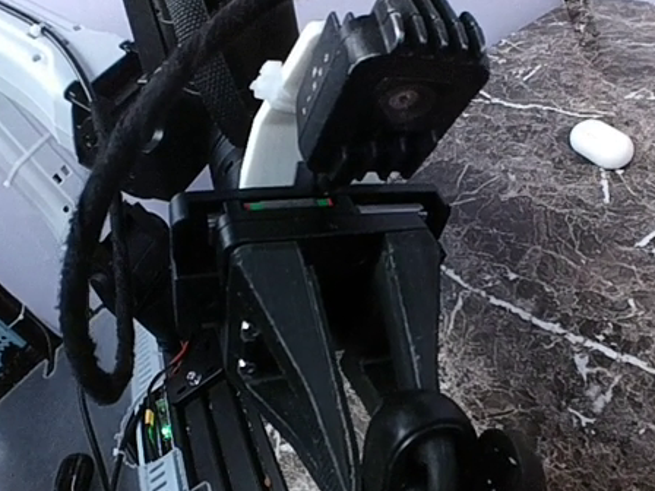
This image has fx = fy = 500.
What is the range offset of the spot at column 47, row 430 behind the spot at column 95, row 145? Answer in metres. Number only.

0.271

how far away is the spot at column 9, row 484 from the camera in this shot
Answer in metres. Number only.

0.481

Is the spot at column 174, row 65 set back farther from the camera than the spot at column 474, row 225?

no

Please verify whether the lens is less than 0.6 m from the spot at column 70, row 34.

yes

How far from the camera would you say the spot at column 309, row 306 is? Answer in metres. Number only.

0.139

Next, the distance between the spot at column 474, row 225 and the spot at column 9, row 484. Answer in metres. Number only.

0.604

